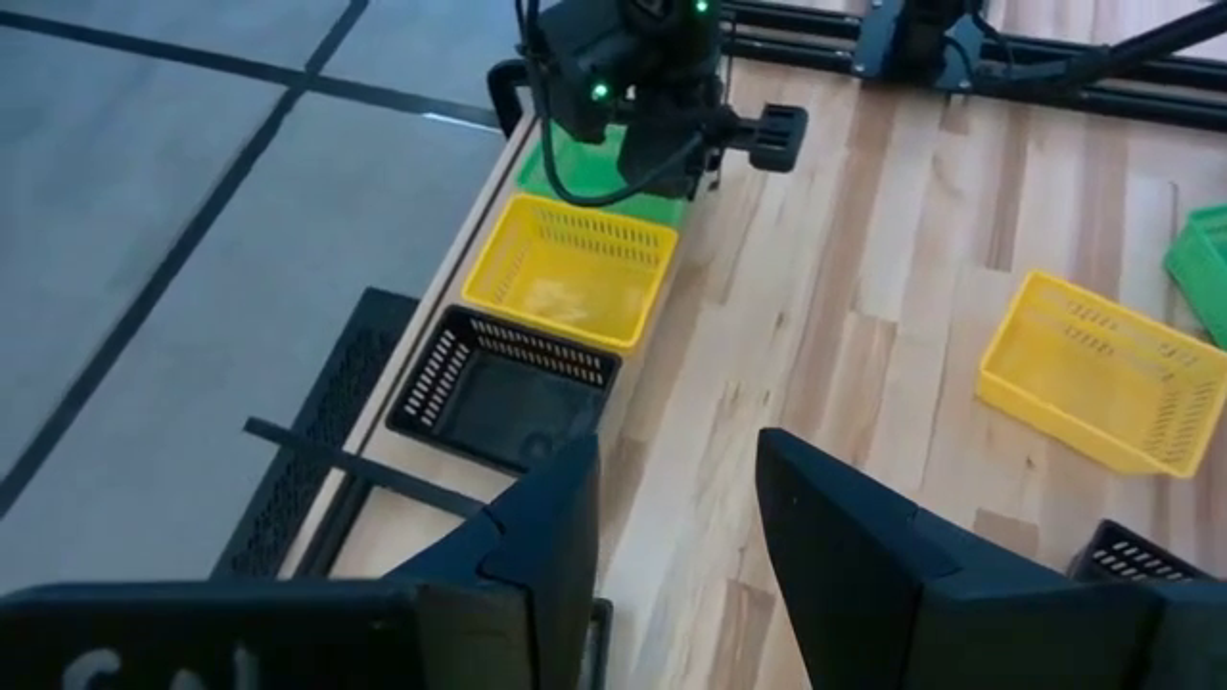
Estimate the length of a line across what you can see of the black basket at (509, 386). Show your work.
True size ≈ 15.4 cm
Edges: (418, 361), (595, 426)
Size in pixels = √((595 − 418)² + (426 − 361)²) = 189 px
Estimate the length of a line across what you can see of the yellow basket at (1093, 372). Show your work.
True size ≈ 11.9 cm
Edges: (1075, 447), (1135, 313)
Size in pixels = √((1135 − 1075)² + (447 − 313)²) = 147 px
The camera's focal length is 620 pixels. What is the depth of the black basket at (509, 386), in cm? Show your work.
Distance from the camera = focal length × true size / size in pixels = 620 × 15.4 / 189 = 50.5 cm
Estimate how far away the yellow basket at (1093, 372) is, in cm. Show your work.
Distance from the camera = focal length × true size / size in pixels = 620 × 11.9 / 147 = 50.2 cm
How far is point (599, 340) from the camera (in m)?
0.475
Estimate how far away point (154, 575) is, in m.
1.411
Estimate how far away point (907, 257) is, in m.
0.595
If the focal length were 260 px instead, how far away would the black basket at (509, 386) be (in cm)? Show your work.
Distance from the camera = focal length × true size / size in pixels = 260 × 15.4 / 189 = 21.2 cm
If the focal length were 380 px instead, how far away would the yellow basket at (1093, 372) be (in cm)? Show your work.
Distance from the camera = focal length × true size / size in pixels = 380 × 11.9 / 147 = 30.8 cm
